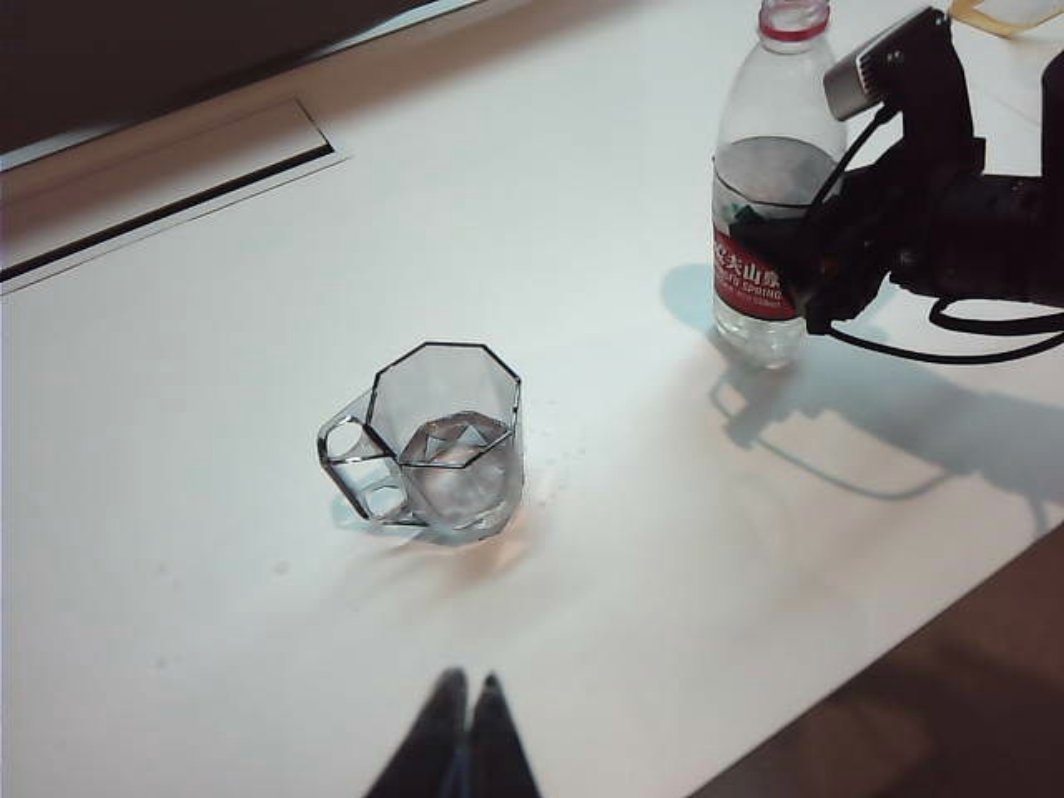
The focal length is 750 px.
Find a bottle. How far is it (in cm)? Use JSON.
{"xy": [782, 142], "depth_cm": 38.7}
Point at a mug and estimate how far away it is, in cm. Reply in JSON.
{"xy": [463, 486], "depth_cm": 39.0}
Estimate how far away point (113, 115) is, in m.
0.680
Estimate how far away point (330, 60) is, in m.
0.751
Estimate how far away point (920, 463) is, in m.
0.470
